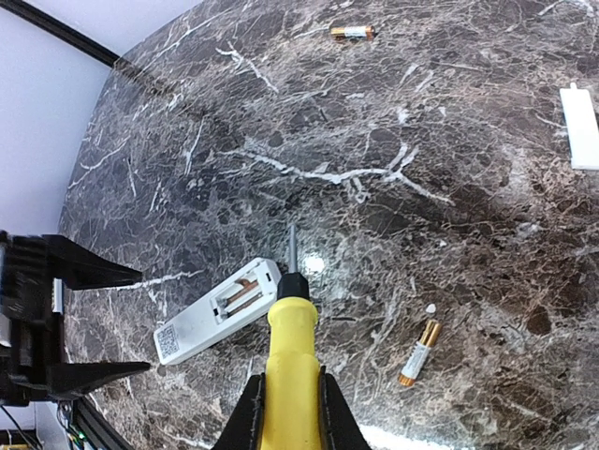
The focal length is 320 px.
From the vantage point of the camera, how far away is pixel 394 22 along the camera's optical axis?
0.24 meters

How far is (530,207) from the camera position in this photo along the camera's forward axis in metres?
0.16

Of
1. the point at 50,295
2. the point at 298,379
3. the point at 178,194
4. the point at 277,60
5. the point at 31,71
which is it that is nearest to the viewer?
the point at 298,379

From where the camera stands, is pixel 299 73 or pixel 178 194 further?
pixel 178 194

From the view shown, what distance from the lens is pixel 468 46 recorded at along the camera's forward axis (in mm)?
200

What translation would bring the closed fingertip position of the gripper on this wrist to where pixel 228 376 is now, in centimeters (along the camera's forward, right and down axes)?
(15.4, -5.3, 7.5)

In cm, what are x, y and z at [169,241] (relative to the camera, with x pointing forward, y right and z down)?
(33.2, -13.1, 1.7)

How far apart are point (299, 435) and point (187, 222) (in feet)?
0.93

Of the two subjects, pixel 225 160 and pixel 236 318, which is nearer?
pixel 236 318

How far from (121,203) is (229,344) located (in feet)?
0.94

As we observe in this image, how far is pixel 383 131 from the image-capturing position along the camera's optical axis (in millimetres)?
226

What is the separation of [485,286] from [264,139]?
220 mm

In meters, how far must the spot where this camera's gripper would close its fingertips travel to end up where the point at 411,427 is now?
0.13

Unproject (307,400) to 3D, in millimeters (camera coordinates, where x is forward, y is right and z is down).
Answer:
(78, 4, 47)

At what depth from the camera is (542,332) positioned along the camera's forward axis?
138 millimetres

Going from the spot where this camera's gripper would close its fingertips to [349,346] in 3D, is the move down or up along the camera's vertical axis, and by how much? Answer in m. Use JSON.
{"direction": "down", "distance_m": 0.028}

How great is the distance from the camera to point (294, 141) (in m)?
0.27

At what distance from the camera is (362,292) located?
0.21 metres

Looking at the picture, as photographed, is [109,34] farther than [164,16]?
Yes

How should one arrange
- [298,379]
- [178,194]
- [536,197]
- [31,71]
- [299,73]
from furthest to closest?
[31,71]
[178,194]
[299,73]
[536,197]
[298,379]

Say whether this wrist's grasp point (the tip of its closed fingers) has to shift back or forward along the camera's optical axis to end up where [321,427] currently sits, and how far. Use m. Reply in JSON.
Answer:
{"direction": "back", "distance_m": 0.028}

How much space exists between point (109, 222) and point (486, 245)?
47.1cm

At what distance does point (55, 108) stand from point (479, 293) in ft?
2.84

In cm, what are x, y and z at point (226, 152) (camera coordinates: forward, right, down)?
(31.4, -6.4, -7.4)

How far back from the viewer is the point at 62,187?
2.021 ft

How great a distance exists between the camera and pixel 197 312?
25.3cm

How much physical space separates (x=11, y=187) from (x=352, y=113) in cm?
72.8
